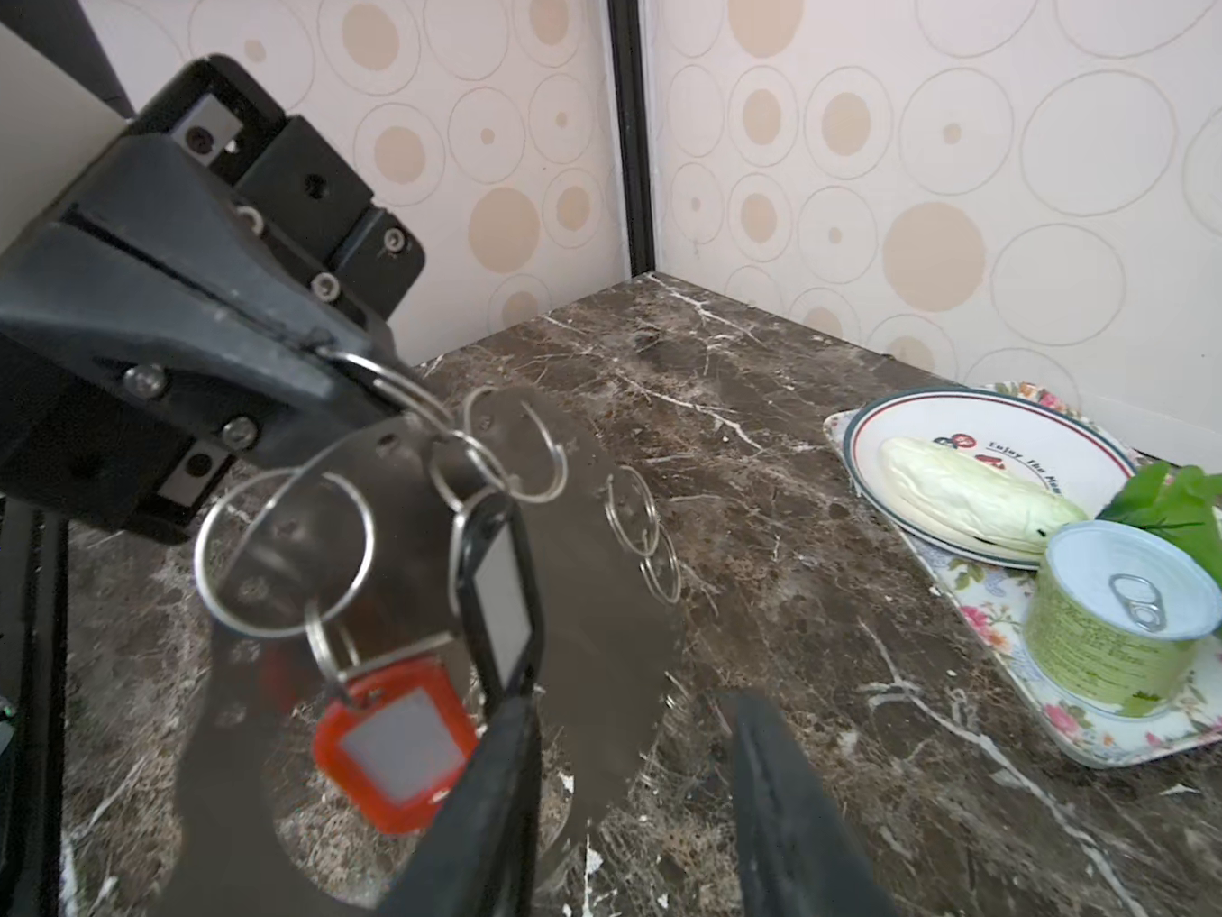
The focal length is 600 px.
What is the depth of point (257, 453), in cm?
13.8
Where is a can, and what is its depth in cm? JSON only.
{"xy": [1125, 609], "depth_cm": 30.1}
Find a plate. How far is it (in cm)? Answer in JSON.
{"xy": [1010, 434], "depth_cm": 49.8}
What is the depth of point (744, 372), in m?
0.647
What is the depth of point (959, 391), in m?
0.537
